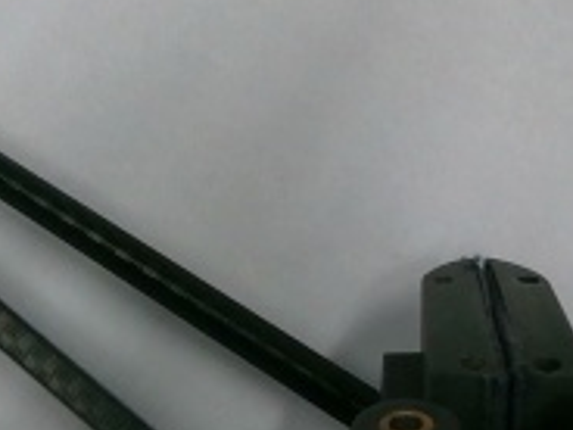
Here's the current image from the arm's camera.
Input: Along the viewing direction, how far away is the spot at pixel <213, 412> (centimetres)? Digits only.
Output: 11.1
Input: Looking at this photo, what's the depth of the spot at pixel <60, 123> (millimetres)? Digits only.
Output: 129
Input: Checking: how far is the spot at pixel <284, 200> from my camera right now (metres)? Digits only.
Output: 0.121
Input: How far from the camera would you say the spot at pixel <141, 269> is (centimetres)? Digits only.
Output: 11.7
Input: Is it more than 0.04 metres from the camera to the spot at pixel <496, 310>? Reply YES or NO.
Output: YES.
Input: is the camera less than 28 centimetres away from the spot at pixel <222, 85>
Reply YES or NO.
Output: YES.
